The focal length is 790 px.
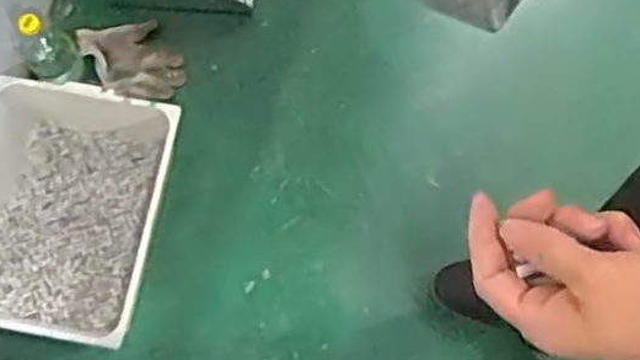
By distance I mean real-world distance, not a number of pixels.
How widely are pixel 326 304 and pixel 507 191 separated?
36.2cm

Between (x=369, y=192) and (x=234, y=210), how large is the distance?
216 millimetres

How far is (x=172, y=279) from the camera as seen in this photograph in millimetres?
1203

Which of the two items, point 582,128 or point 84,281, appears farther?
point 582,128

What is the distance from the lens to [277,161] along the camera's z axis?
1264 millimetres

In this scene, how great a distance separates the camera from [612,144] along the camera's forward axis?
133.9 cm

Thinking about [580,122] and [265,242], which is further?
[580,122]

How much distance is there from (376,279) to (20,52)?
0.64 m

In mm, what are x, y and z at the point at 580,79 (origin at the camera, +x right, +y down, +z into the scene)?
(446, -173, 1358)

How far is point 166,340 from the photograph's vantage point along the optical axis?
1.17 m

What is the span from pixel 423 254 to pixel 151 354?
43.6cm

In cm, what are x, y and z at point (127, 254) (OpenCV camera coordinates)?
(-29.2, 11.3, 120.3)

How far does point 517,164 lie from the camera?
133.1cm

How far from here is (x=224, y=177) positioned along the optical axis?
1.26 m

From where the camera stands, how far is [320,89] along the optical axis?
1.29m

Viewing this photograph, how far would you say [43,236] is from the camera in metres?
1.21

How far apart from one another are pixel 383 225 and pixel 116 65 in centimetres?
50.5

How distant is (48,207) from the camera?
48.02 inches

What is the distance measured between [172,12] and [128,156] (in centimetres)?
26.6

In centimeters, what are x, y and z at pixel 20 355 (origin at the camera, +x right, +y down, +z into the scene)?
(-44.5, 26.1, 118.4)
